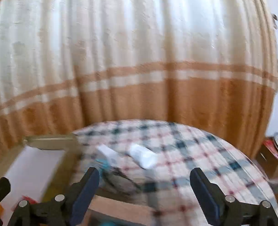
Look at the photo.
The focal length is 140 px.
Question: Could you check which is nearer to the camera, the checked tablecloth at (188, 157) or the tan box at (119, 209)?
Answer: the tan box

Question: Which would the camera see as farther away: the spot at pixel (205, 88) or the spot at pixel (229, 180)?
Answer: The spot at pixel (205, 88) is the more distant one.

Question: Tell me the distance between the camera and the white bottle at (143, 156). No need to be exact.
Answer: I'd estimate 0.24 m.

